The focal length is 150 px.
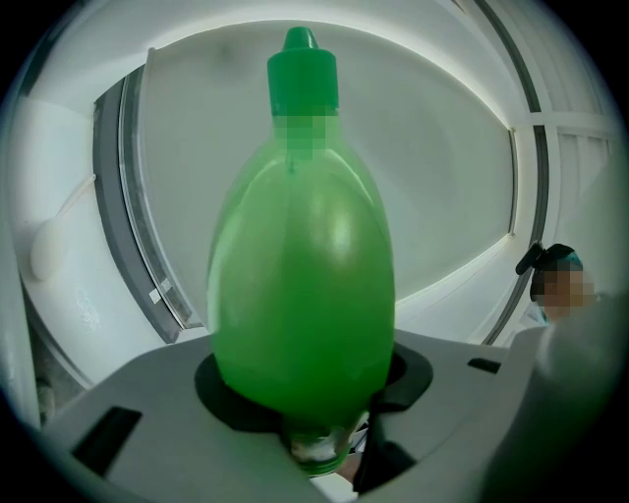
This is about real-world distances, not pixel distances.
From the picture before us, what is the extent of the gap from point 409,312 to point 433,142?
0.492 m

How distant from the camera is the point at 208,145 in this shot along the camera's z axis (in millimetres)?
187

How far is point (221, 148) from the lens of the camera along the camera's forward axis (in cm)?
19.5

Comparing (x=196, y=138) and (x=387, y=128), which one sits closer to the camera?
(x=196, y=138)

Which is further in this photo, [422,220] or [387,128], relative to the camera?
[422,220]

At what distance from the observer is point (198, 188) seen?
205 millimetres

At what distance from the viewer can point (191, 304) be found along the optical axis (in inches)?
10.47

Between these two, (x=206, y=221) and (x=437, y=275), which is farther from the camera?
(x=437, y=275)

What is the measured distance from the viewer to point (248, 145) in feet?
0.668

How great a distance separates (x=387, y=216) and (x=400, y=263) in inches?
5.17

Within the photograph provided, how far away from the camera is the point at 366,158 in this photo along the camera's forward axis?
0.815ft

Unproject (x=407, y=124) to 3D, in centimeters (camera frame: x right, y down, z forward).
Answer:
(21.2, -29.0, 24.3)

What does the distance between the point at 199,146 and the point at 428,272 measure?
0.634 metres

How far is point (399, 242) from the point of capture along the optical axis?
1.061ft

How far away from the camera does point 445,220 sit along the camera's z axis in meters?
0.347

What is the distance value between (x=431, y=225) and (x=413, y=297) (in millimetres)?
222

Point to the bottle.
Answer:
(300,265)

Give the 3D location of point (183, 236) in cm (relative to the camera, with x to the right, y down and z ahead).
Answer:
(-24.4, -2.7, 22.3)
